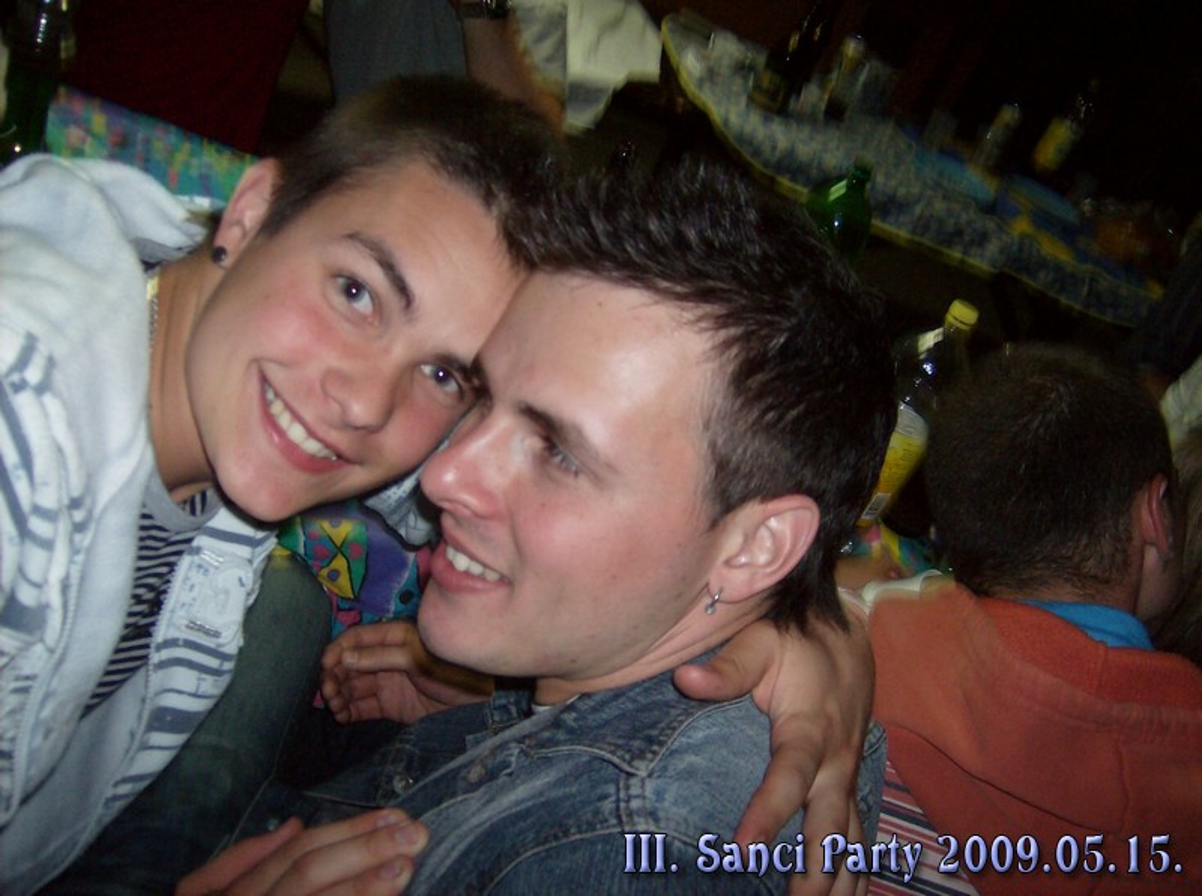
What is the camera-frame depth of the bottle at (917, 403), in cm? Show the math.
Edges: (964, 300), (859, 524)
Actual size across the view ~ 27.9 cm
Size in pixels = sqrt((964 - 859)**2 + (524 - 300)**2) = 247 px
Focal length ~ 1250 px
Depth = focal length * actual size / size in pixels = 1250 * 27.9 / 247 = 141.2 cm
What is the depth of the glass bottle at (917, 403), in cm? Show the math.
Edges: (964, 300), (859, 524)
Actual size across the view ~ 27.9 cm
Size in pixels = sqrt((964 - 859)**2 + (524 - 300)**2) = 247 px
Depth = focal length * actual size / size in pixels = 1250 * 27.9 / 247 = 141.2 cm
